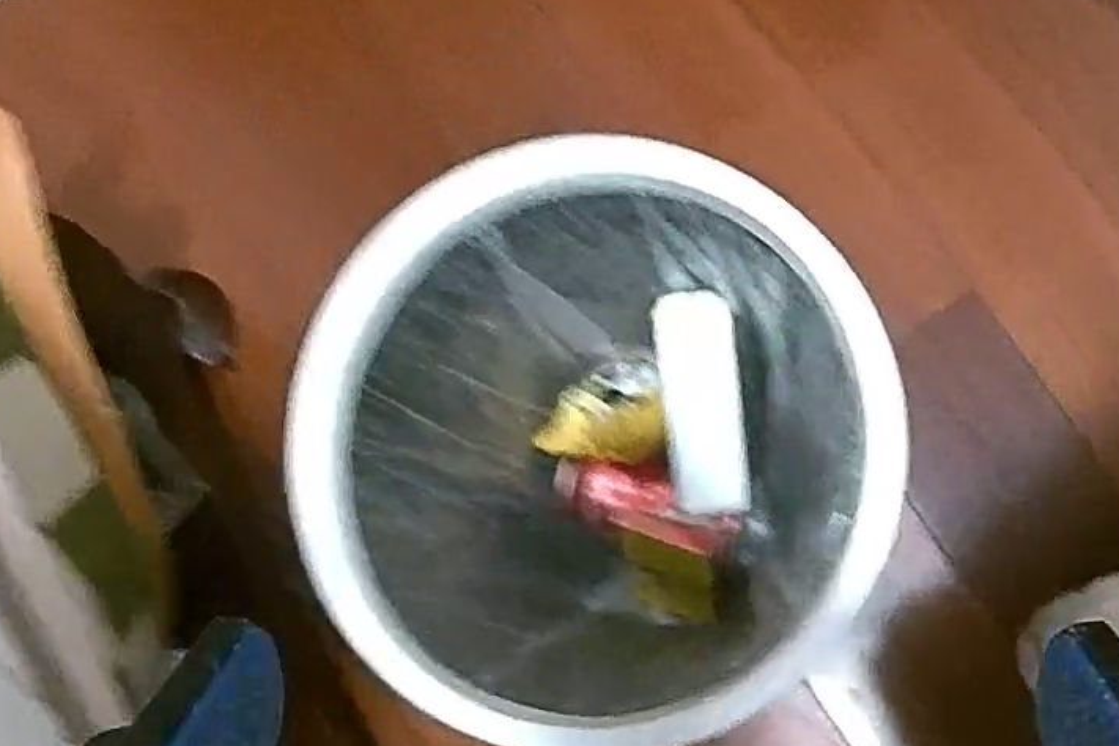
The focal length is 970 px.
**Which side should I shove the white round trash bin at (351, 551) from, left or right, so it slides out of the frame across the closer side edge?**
Right

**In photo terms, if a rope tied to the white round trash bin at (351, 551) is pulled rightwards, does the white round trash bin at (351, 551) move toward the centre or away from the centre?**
Toward the centre

